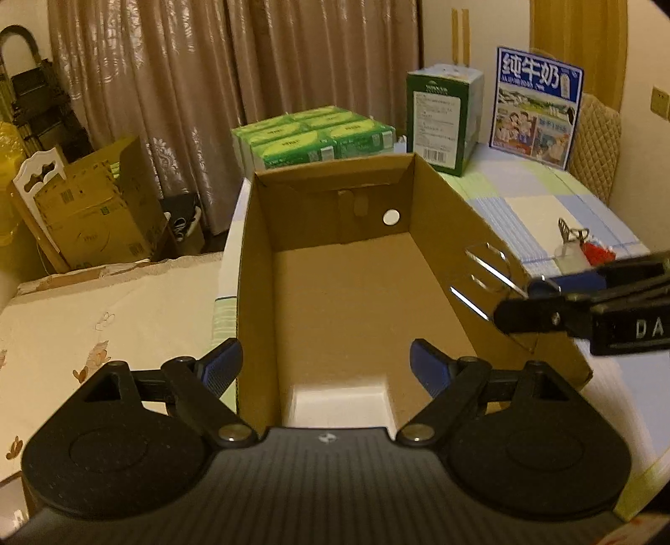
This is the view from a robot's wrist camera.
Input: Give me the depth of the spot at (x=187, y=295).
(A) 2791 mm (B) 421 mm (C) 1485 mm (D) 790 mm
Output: D
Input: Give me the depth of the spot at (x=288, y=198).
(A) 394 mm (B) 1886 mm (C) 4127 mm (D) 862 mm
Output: A
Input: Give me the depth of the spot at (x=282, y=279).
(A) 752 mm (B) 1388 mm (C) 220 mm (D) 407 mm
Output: D
